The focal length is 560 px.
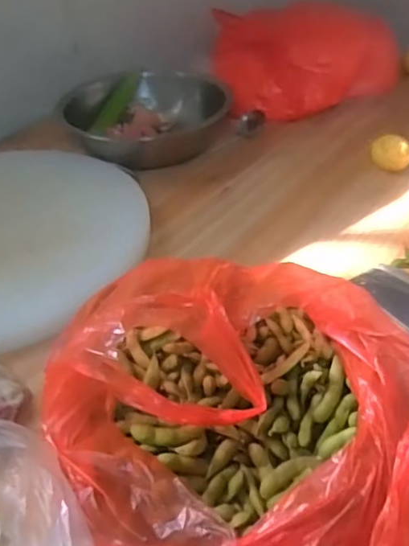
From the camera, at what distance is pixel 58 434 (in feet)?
1.354

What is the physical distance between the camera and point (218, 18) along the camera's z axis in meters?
1.029

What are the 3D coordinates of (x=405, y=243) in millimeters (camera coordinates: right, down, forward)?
(244, -36, 691)

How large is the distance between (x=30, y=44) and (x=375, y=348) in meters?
0.842

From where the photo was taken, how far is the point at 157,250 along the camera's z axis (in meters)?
0.694

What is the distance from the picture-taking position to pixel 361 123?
0.938 m

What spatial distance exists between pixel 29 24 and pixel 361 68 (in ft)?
1.897

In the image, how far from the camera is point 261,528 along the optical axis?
0.372 m

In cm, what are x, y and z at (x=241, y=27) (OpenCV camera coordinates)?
(6.4, -42.8, 99.0)

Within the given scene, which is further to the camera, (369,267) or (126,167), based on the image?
(126,167)

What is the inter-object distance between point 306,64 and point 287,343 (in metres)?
0.621

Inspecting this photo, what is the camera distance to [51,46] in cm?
100.7

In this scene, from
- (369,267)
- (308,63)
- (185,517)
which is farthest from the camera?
(308,63)

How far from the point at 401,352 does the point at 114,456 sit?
0.229 meters

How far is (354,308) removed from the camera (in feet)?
1.440

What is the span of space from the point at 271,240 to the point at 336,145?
267 millimetres

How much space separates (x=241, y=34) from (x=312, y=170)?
324 mm

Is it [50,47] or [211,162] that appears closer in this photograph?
[211,162]

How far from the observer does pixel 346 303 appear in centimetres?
44.3

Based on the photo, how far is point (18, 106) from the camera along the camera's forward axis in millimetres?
1027

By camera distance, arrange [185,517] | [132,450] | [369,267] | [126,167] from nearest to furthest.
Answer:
[185,517], [132,450], [369,267], [126,167]

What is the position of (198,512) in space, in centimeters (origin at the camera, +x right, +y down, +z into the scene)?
(-0.4, 16.0, 36.7)

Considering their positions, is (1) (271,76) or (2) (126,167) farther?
(1) (271,76)
